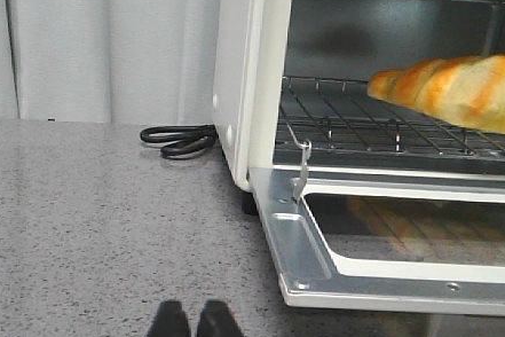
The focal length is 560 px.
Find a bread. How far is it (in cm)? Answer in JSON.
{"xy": [488, 94], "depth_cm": 39.2}
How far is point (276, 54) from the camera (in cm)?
37.7
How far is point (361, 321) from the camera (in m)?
0.307
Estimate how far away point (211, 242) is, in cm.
38.4
